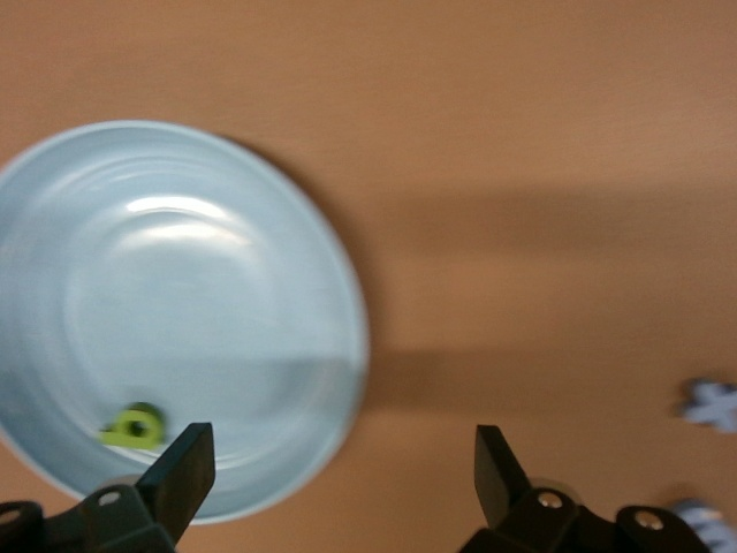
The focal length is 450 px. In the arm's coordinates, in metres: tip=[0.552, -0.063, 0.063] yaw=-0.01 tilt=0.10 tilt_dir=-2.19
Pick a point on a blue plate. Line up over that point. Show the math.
Blue plate: pixel (230, 345)
Where the gripper would land: (355, 399)
Offset right in the picture ≈ -0.065 m
Offset up in the picture ≈ 0.019 m
Picture right, in the arm's axes = (cos(yaw), sin(yaw)) = (cos(-0.01), sin(-0.01)) = (1.000, -0.010)
Picture up, in the arm's axes = (-sin(yaw), cos(yaw)) = (0.010, 1.000)
Move = offset right × picture right + offset up × picture up = -0.065 × (1.000, -0.010) + 0.019 × (0.010, 1.000) = (-0.065, 0.020) m
Goal = tip + move = (0.552, -0.063) + (-0.065, 0.020) = (0.487, -0.043) m
Distance to move = √((-0.065)² + 0.020²) = 0.068 m
Already lined up (within 0.02 m)? 0.068 ≥ 0.02, so no
